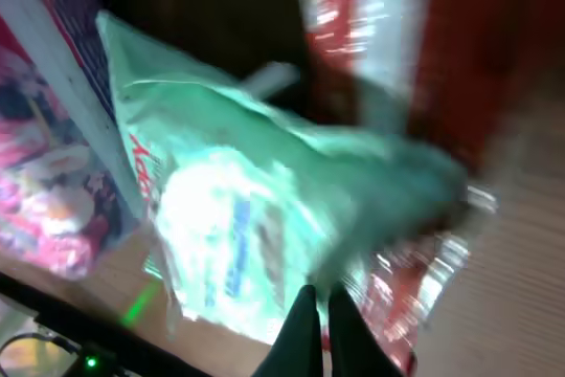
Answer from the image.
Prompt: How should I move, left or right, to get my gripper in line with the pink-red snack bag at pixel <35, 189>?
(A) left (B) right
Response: A

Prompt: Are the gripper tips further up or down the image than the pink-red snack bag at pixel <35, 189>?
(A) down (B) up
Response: A

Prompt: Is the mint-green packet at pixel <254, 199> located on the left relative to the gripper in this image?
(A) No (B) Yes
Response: B

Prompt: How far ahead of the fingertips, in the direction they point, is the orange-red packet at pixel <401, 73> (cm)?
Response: 0.9 cm

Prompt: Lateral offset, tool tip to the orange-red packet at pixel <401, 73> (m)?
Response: Right 0.020 m

